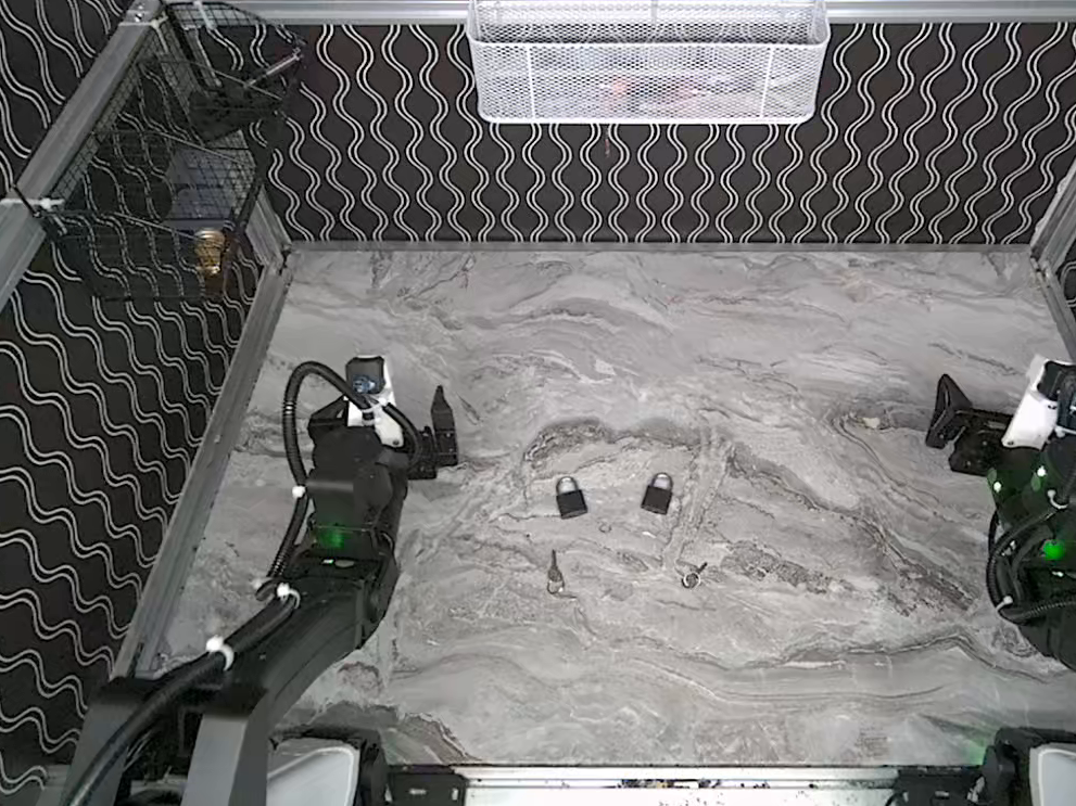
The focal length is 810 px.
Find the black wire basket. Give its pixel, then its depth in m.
(165, 178), 0.920 m
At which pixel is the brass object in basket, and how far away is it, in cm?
(210, 242), 82.0 cm
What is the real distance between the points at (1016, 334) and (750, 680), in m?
0.619
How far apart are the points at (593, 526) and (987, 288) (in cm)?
68.2
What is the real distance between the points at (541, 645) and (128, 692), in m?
0.474
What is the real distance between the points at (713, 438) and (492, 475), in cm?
27.9
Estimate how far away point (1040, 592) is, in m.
0.648
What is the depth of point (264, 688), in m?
0.487
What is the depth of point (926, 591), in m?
0.895
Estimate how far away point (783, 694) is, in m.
0.831
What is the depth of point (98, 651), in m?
0.863
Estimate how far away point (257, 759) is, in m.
0.446
